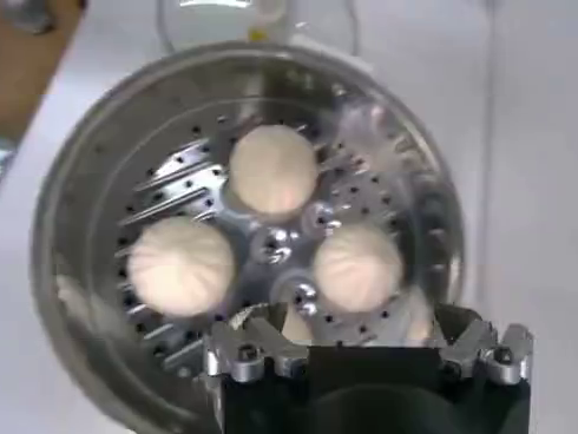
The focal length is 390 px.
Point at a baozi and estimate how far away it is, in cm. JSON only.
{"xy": [271, 169], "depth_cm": 32.5}
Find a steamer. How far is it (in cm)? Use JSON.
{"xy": [81, 190], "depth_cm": 27.9}
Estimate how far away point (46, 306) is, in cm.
23.0
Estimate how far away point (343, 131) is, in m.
0.37
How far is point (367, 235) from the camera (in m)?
0.33
